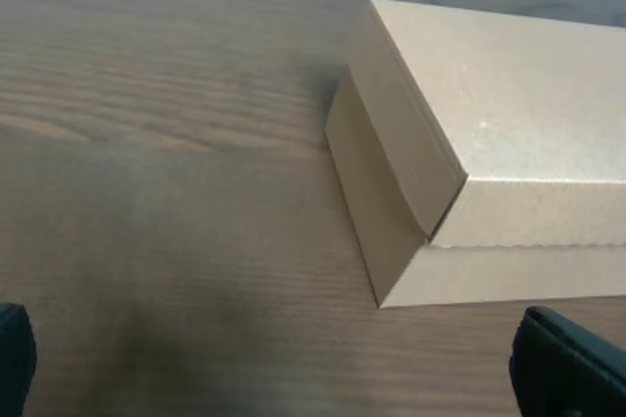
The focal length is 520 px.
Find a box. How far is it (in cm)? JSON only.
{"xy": [557, 171], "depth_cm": 20.5}
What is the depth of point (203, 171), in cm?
30.8
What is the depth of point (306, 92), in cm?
38.2
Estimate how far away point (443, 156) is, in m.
0.21
